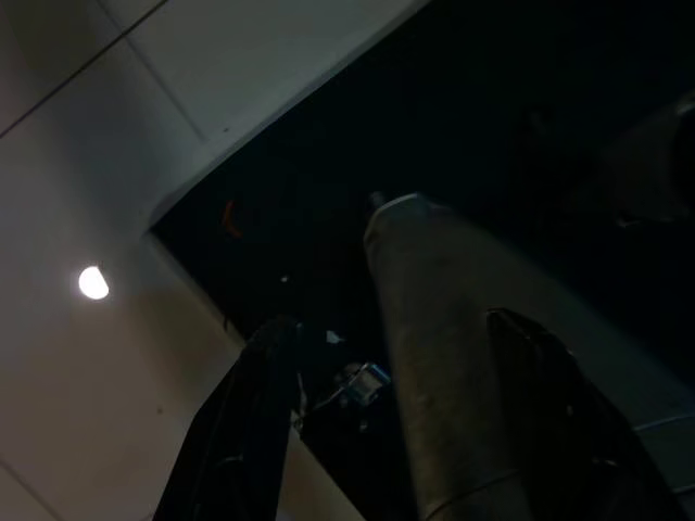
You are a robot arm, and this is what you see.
Between the point at 282,367 and the point at 137,30, what's closest to the camera?
The point at 282,367.

Where along the depth axis is the point at 279,323, counting from the camera in inches?
Approx. 4.1 in.

need distance the point at 282,367 to the point at 532,327
Measure in inches.
Approx. 2.2 in.

How much is the distance from the point at 279,323 to the point at 510,338 in inches?
Approx. 2.1 in.

